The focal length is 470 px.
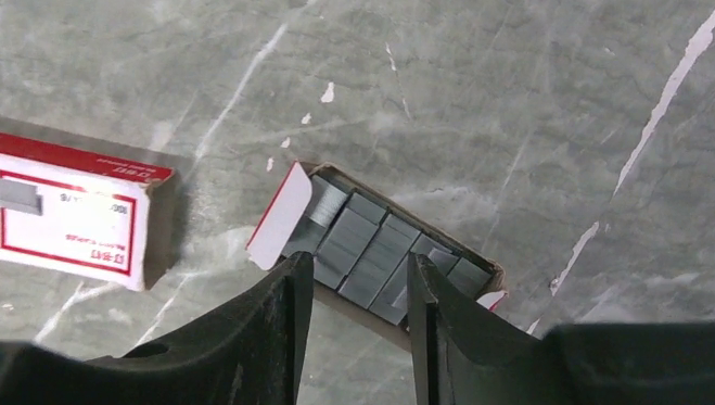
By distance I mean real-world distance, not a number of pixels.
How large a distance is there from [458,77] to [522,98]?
22mm

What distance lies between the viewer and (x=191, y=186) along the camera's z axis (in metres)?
0.16

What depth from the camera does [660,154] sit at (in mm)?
151

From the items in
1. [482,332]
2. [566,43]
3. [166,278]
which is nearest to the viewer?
[482,332]

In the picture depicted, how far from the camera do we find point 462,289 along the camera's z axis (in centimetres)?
15.9

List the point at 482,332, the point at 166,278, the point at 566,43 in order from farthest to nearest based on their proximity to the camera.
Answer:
the point at 166,278 → the point at 566,43 → the point at 482,332

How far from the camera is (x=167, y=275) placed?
0.17m

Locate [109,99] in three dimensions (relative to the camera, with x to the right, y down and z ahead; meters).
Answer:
(-0.080, -0.033, 0.155)

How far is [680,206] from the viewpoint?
0.16 metres

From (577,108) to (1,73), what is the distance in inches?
7.25

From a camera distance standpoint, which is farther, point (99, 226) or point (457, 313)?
point (99, 226)

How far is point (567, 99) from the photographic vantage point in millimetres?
147

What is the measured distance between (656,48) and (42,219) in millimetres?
199

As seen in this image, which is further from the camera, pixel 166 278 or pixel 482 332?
pixel 166 278

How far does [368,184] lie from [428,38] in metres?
0.05

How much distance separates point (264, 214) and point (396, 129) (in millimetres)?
54

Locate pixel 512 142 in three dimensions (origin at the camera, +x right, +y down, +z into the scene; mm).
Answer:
(51, -20, 152)

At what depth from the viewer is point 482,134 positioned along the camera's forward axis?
152 mm

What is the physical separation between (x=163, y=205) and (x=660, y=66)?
164 mm

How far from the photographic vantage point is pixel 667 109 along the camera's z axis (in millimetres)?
146

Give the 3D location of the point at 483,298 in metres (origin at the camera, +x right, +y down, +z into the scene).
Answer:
(0.043, 0.032, 0.158)

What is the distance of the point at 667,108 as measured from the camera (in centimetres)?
14.6

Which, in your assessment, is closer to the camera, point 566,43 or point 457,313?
point 457,313
